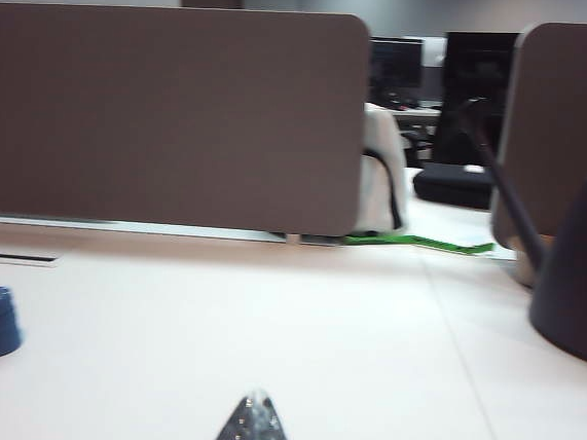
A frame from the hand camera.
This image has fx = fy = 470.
distance from camera to the point at <225, 62>?
a: 0.263m b: 0.667m c: 0.418m d: 1.063m

b: 0.667m

distance from camera to the point at <350, 240>?
a: 0.762m b: 0.358m c: 1.623m d: 0.168m

a: 0.762m

distance from camera to the point at <114, 432>?
a: 0.236m b: 0.809m c: 0.536m d: 0.356m

d: 0.356m

distance from camera to the point at <483, 313>?
a: 1.257m b: 0.556m c: 0.836m d: 0.370m

b: 0.556m

distance from camera to the point at <436, 80>?
a: 3.491m b: 1.685m

a: 3.491m

distance from camera to the point at <177, 245>?
a: 0.279m b: 0.451m c: 0.730m

c: 0.730m

Please compute the straight-line distance between the point at <225, 62> and the point at <27, 319>.
a: 0.064m b: 0.222m c: 0.119m d: 0.413m

d: 0.413m

